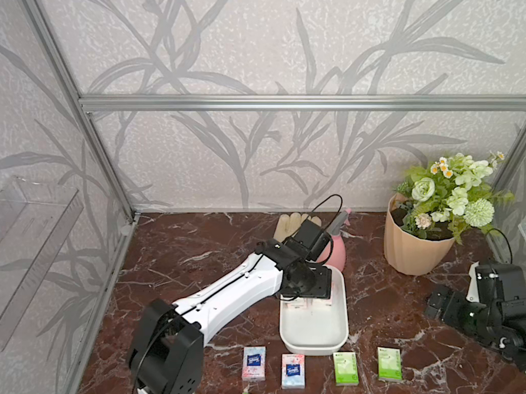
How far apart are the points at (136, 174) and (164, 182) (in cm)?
8.4
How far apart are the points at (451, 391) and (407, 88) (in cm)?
75.0
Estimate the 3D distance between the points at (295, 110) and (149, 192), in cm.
54.9
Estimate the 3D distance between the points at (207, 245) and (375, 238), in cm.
51.8
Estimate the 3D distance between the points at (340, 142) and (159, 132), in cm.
51.0
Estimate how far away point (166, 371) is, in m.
0.483
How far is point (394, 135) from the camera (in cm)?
106.2
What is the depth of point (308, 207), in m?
1.267
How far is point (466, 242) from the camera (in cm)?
115.9
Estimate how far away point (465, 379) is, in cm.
88.5
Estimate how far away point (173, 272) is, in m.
1.080
